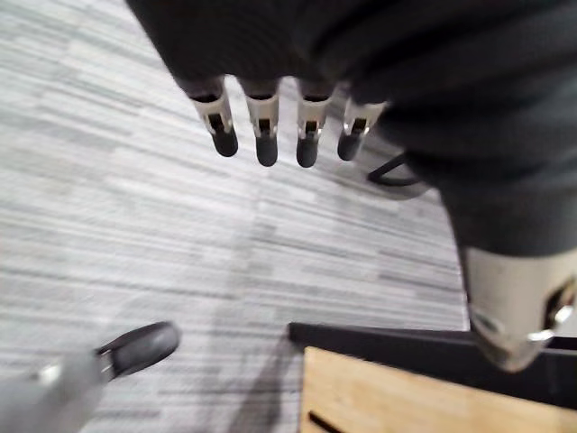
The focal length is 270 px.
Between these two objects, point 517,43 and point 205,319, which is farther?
point 205,319

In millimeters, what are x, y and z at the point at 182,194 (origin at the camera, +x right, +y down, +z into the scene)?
(-253, -69, 604)

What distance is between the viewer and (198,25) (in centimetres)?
6.2

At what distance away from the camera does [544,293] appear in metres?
0.071

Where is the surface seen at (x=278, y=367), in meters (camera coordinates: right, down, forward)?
(-0.040, 0.306, 0.587)

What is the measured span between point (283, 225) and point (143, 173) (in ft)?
1.086

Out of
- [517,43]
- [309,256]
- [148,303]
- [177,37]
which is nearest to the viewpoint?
[517,43]

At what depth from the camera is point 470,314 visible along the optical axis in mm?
94

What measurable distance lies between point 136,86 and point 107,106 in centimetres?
8.4

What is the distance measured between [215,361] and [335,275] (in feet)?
1.114

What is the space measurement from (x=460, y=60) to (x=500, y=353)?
97 mm

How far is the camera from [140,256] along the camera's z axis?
540 millimetres

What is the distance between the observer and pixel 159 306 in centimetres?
53.1

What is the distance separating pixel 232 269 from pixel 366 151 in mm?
569

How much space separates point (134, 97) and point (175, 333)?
523 mm

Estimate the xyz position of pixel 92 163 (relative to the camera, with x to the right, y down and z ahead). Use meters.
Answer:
(-0.414, -0.125, 0.552)

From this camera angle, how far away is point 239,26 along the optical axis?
61 mm

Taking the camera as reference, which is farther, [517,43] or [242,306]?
[242,306]

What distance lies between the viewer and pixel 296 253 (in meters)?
0.678

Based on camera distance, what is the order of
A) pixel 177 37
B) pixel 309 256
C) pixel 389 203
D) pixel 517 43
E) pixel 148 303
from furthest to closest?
pixel 389 203 > pixel 309 256 > pixel 148 303 > pixel 177 37 > pixel 517 43

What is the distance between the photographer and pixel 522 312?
0.077 metres

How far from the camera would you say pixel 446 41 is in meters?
0.042

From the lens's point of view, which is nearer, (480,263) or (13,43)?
(480,263)
